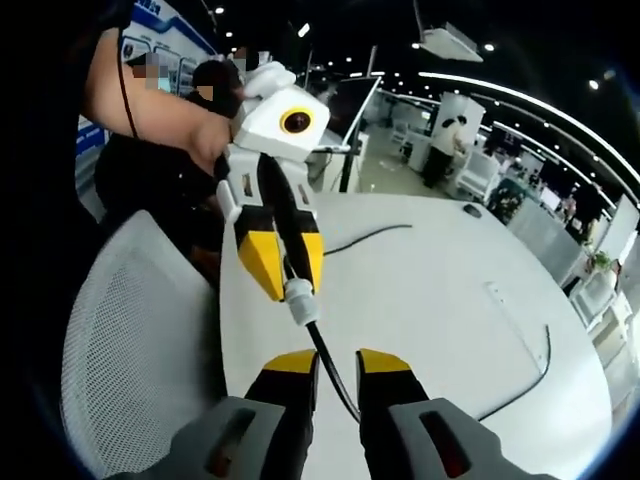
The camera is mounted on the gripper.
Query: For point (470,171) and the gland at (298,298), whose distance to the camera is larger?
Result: point (470,171)
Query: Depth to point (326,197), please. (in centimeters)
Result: about 61.1 centimeters
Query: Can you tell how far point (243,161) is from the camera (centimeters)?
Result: about 14.6 centimeters
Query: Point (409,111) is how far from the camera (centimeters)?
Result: about 413.0 centimeters
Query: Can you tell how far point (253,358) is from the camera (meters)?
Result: about 0.238 meters
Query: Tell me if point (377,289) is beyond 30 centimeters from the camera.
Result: yep
